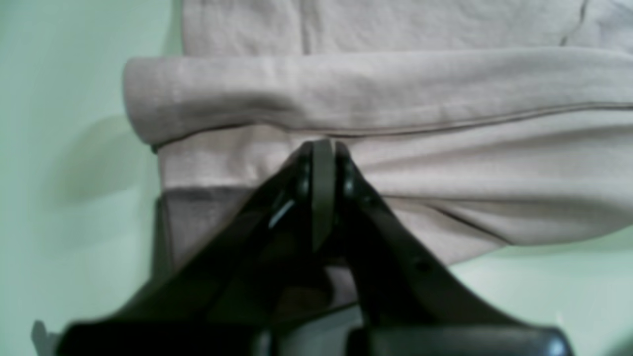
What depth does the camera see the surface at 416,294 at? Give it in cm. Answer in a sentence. Looking through the camera, the surface at 416,294 is about 5.6 cm away.
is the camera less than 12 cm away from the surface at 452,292 yes
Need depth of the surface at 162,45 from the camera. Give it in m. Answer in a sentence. Relative to the camera, the surface at 162,45 sits at a depth of 0.147 m.
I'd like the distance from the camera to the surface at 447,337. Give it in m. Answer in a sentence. Relative to the camera, the surface at 447,337 sits at a depth of 0.039 m.
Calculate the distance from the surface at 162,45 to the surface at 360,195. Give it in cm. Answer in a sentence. In the real scene, the surface at 162,45 and the surface at 360,195 are separated by 14.0 cm, point to point.
